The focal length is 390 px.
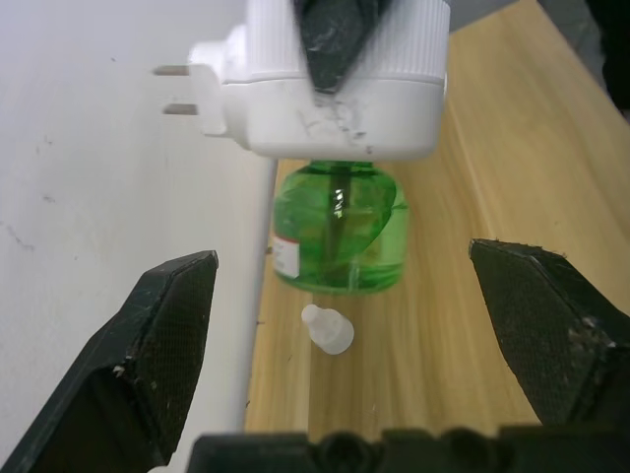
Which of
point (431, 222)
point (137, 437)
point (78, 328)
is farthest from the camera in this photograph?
point (431, 222)

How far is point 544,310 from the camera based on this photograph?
7.2 centimetres

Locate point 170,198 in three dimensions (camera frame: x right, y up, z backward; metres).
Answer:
(-0.109, 0.028, -0.295)

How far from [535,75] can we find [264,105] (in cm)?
32.2

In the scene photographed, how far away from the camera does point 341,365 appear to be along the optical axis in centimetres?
25.5

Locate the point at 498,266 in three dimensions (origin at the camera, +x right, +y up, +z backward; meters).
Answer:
(0.042, -0.007, -0.089)

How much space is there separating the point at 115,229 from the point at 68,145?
2.22 inches

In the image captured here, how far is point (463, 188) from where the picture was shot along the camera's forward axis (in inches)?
11.42

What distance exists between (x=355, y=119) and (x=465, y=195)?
0.733 feet

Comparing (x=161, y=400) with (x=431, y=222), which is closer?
(x=161, y=400)

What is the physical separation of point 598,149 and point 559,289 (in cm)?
24.3

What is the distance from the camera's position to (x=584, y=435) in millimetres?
51

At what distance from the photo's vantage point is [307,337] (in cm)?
28.3

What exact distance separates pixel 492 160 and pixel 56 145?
0.963ft

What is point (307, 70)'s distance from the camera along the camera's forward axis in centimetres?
8.4

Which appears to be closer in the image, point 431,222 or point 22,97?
point 22,97

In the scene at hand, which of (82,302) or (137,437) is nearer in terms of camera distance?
(137,437)

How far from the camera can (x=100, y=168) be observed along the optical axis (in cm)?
24.7

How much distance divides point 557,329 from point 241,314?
0.28 m

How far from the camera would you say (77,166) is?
0.23 metres

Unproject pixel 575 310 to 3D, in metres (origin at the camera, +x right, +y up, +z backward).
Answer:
(0.044, -0.013, -0.065)

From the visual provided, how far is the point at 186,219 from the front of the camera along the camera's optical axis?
304mm

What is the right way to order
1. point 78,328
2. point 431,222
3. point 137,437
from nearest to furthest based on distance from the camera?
1. point 137,437
2. point 78,328
3. point 431,222
